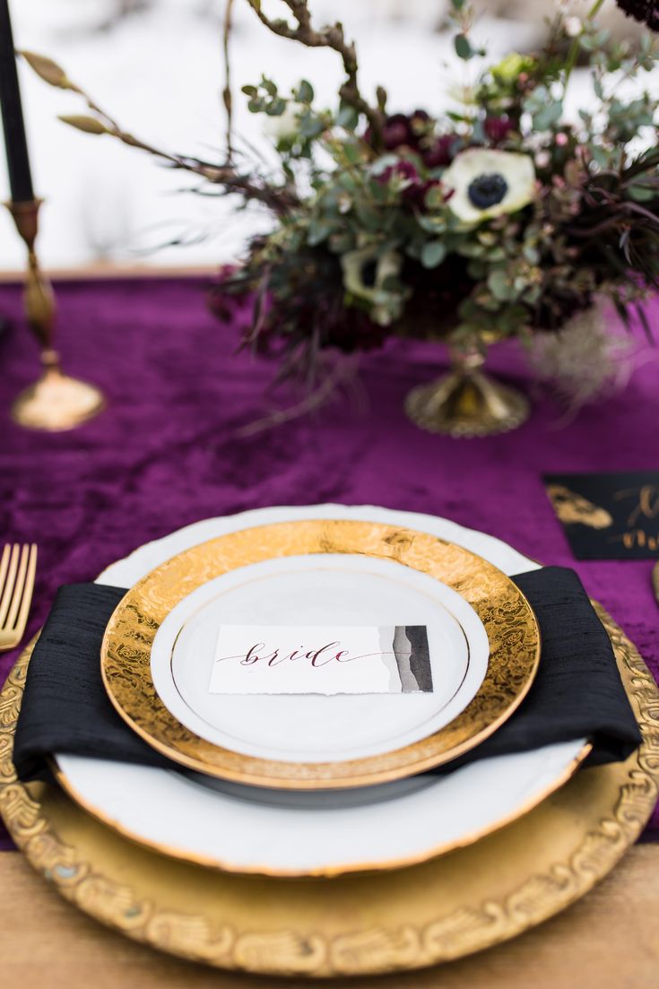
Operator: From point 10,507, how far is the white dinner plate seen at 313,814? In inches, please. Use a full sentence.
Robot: The actual distance between point 10,507 and the white dinner plate seen at 313,814 is close to 17 inches.
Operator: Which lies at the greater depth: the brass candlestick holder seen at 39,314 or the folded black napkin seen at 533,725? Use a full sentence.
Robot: Of the brass candlestick holder seen at 39,314 and the folded black napkin seen at 533,725, the one with the larger depth is the brass candlestick holder.
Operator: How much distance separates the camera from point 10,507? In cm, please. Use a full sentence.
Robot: The z-distance from the camera to point 10,507 is 93 centimetres.
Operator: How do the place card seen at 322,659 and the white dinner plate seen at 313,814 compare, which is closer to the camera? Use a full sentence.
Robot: Of the place card seen at 322,659 and the white dinner plate seen at 313,814, the camera is closer to the white dinner plate.
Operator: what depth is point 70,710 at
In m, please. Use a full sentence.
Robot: In this image, the depth of point 70,710 is roughly 0.63 metres.
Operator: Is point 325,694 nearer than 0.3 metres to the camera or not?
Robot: no
